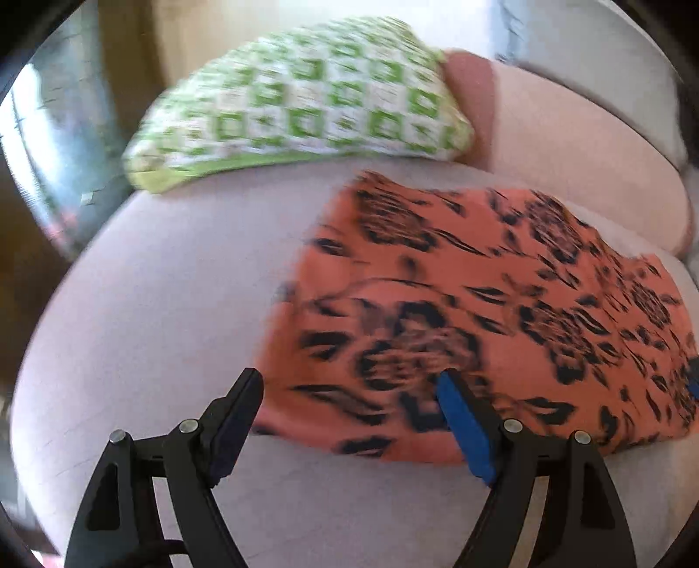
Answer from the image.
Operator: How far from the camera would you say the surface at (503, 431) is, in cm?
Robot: 6.7 centimetres
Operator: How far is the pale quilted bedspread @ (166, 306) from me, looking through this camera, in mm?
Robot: 206 millimetres
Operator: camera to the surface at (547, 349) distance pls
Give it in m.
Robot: 0.135 metres
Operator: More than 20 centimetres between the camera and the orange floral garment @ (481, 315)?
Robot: no
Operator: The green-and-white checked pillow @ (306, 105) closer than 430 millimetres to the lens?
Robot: yes
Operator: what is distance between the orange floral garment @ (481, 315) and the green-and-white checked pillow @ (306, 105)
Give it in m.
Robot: 0.291 metres
